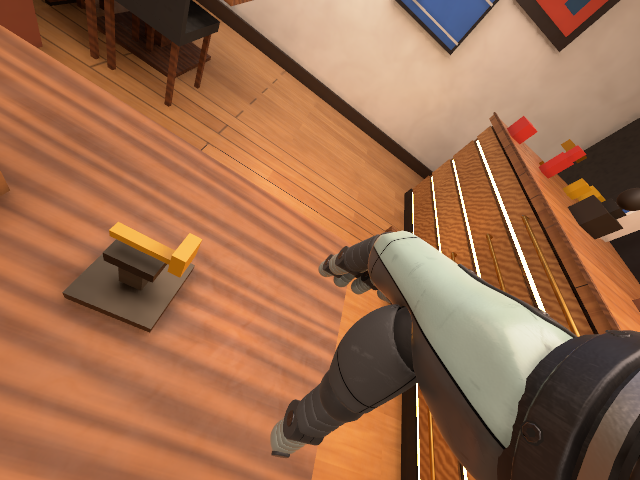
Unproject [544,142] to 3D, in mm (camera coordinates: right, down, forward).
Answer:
(2456, -1067, 2854)

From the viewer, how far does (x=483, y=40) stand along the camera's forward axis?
2.372 metres

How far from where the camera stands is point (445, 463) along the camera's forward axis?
3.880 feet

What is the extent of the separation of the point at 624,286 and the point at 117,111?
234.3 cm

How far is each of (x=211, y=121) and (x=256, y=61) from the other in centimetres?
123.3

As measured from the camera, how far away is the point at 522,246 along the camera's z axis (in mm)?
1406

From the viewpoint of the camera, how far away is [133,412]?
37.6 cm

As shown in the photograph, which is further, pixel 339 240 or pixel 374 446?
pixel 374 446

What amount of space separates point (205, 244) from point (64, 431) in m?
0.336

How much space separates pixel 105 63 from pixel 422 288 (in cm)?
235.2

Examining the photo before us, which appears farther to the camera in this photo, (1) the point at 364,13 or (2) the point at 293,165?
(1) the point at 364,13

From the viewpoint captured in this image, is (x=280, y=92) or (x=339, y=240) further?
(x=280, y=92)

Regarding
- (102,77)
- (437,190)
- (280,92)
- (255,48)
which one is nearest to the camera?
(102,77)

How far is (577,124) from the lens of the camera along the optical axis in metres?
2.669

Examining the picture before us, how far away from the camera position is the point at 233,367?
47.2cm

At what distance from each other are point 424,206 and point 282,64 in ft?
7.064

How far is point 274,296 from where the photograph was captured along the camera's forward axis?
58.5 cm

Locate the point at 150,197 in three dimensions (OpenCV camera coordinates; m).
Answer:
(-0.355, -0.089, 0.547)

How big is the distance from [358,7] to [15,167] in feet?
9.644

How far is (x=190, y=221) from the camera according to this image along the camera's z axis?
567mm

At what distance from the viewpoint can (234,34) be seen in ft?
8.781

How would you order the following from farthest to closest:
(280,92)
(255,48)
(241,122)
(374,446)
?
(255,48) → (280,92) → (241,122) → (374,446)

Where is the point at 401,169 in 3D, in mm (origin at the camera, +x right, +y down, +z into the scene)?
(1004, -868, 3212)
